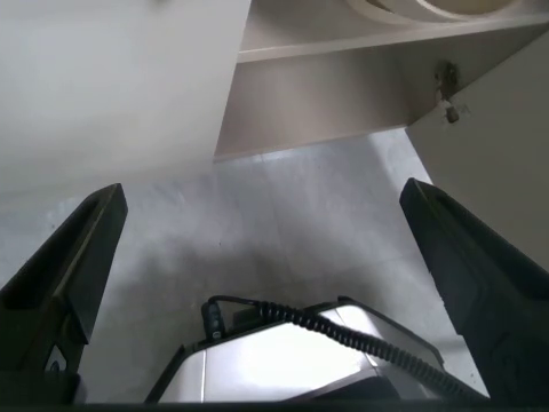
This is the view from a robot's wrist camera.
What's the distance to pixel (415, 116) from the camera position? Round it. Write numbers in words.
seventy centimetres
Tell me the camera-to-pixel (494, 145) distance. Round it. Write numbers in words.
fifty-eight centimetres
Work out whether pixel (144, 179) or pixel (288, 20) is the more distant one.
pixel (144, 179)
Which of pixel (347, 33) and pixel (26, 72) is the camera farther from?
pixel (347, 33)
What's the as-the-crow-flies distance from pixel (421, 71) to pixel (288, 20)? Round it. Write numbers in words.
thirty-eight centimetres
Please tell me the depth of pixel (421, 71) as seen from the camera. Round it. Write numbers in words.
sixty-seven centimetres
